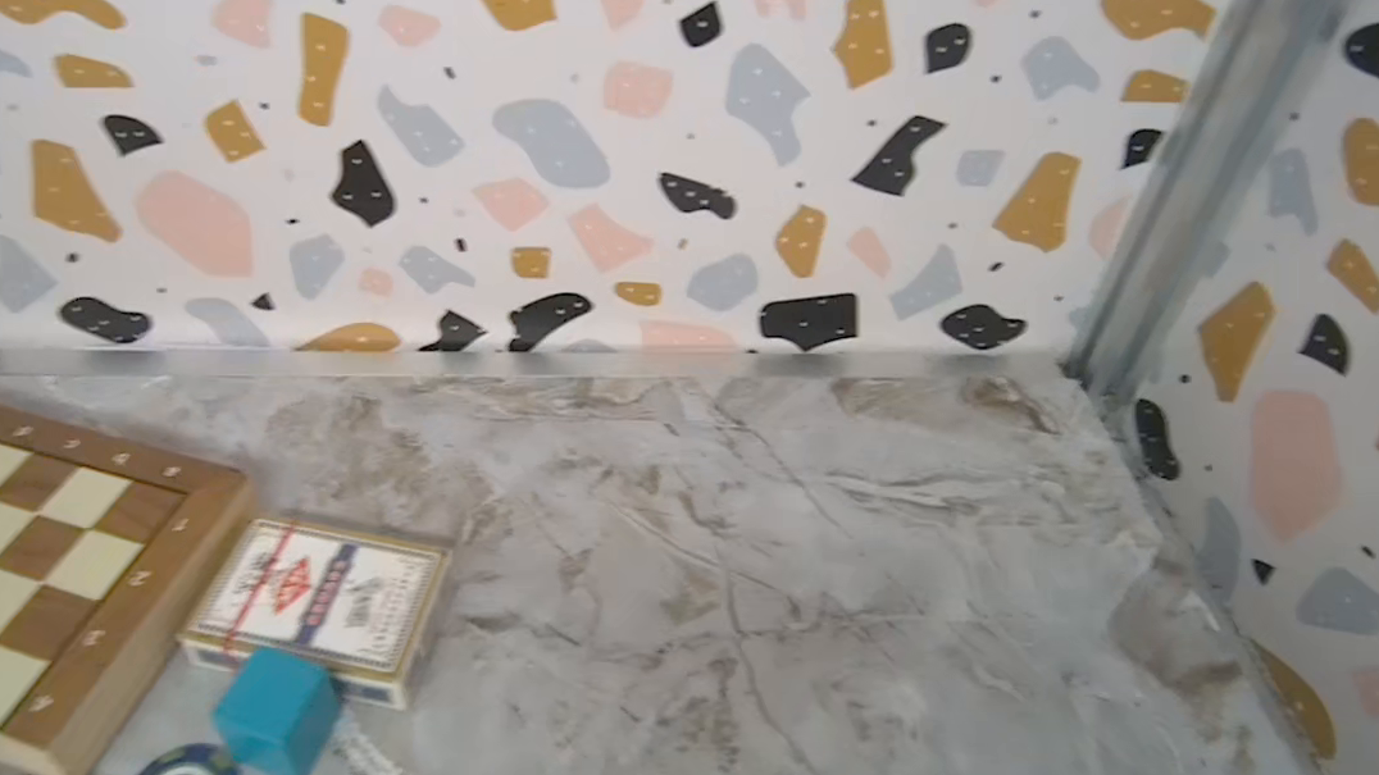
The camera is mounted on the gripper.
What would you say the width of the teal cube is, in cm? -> around 3.8 cm
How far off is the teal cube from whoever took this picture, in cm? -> around 29.9 cm
